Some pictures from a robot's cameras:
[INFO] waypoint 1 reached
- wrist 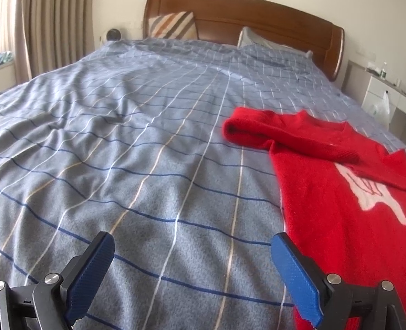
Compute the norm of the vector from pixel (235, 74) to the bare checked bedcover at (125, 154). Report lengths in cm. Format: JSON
{"answer_cm": 61.8}
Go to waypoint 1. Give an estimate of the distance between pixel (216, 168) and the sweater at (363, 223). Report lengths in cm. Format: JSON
{"answer_cm": 18.7}
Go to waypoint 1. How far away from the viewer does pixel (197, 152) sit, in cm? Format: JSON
{"answer_cm": 26.2}
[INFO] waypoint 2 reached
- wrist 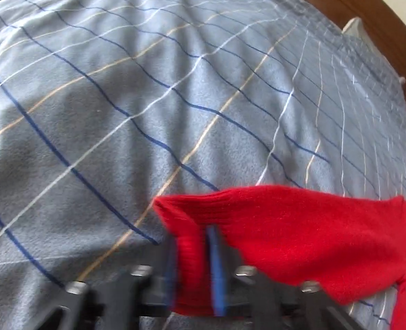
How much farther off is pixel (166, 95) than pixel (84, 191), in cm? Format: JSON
{"answer_cm": 5.9}
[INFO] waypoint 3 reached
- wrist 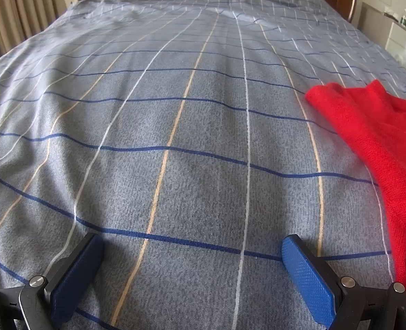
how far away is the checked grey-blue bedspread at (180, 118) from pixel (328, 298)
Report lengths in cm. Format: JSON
{"answer_cm": 12.8}
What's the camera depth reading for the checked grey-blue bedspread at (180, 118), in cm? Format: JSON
{"answer_cm": 13.8}
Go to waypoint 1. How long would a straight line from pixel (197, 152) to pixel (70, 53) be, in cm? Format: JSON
{"answer_cm": 217.8}
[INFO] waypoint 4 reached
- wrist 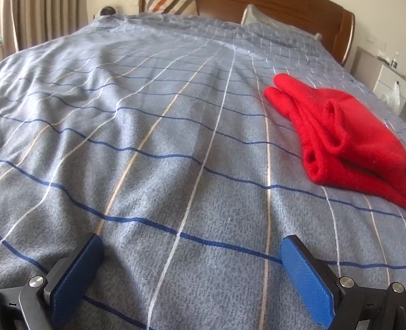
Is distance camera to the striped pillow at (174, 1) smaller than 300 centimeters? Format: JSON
{"answer": true}
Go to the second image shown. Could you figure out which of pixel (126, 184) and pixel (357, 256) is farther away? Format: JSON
{"answer": "pixel (357, 256)"}
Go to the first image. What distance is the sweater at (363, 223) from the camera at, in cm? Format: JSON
{"answer_cm": 18.3}
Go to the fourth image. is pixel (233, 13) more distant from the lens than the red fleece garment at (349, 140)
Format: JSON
{"answer": true}
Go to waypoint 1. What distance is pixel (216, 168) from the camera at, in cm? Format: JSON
{"answer_cm": 23.9}
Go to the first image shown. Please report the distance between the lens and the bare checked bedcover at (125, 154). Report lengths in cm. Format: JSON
{"answer_cm": 24.4}
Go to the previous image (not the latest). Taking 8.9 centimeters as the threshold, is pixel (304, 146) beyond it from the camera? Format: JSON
{"answer": true}
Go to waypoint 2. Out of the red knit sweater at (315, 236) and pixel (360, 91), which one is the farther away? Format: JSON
{"answer": "pixel (360, 91)"}
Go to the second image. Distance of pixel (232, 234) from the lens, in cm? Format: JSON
{"answer_cm": 11.0}
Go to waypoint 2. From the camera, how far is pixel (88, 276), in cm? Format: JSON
{"answer_cm": 7.3}
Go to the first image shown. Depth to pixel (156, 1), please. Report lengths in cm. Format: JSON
{"answer_cm": 144.5}
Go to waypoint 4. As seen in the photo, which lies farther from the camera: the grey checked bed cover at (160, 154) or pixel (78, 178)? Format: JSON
{"answer": "grey checked bed cover at (160, 154)"}
